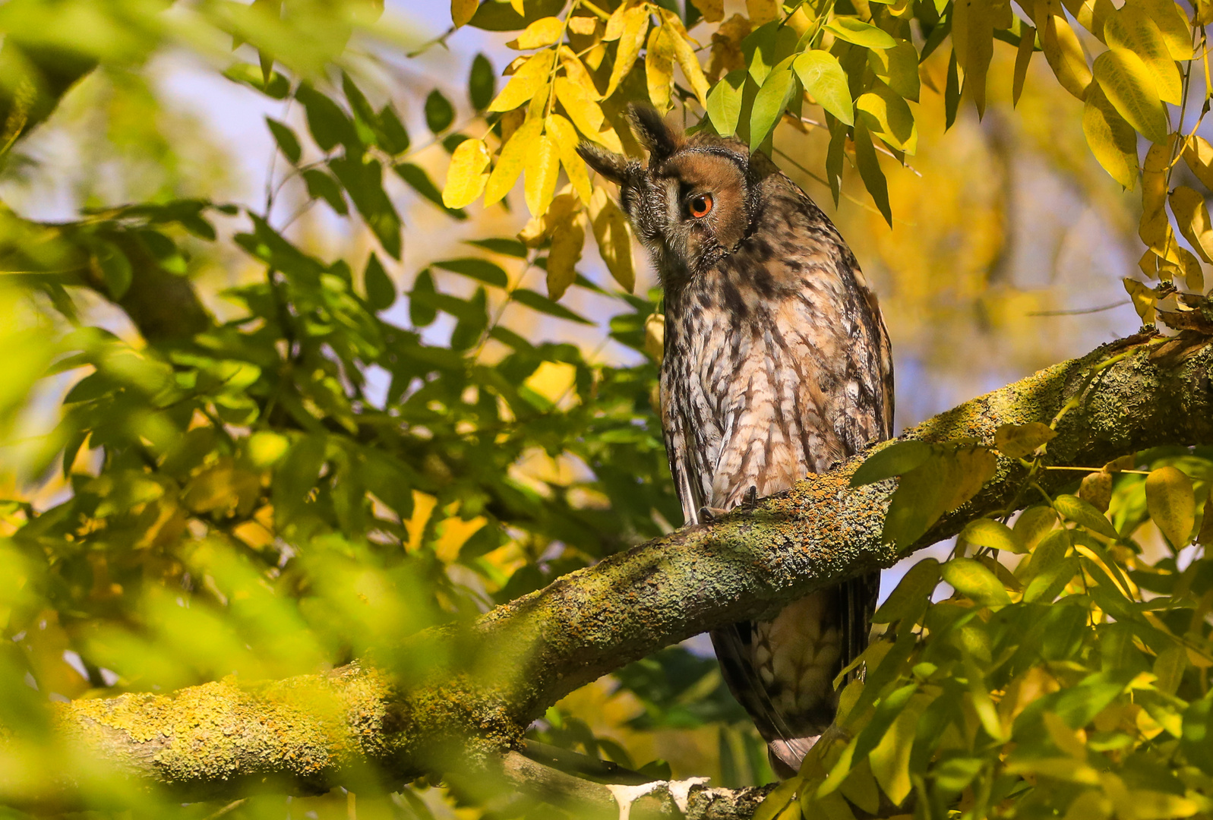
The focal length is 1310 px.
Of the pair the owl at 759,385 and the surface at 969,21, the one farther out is the owl at 759,385.
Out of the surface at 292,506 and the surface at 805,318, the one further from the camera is the surface at 805,318.
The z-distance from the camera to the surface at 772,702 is 70.5 centimetres.
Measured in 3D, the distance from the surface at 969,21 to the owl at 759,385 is 27.0 centimetres.
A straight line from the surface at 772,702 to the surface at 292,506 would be 28.7 centimetres long.
